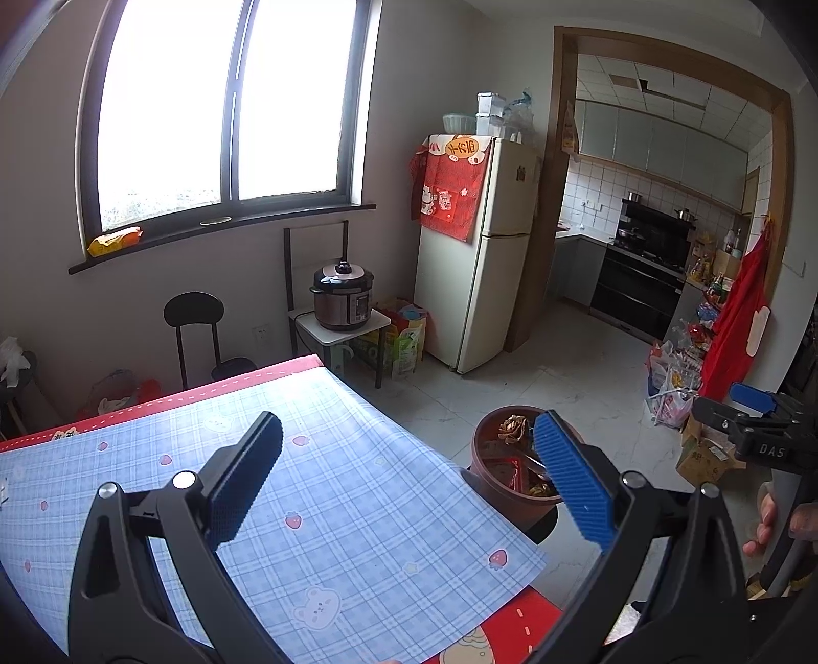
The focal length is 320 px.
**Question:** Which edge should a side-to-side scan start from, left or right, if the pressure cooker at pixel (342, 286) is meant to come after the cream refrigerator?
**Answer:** right

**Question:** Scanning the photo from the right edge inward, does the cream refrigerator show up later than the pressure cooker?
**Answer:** no

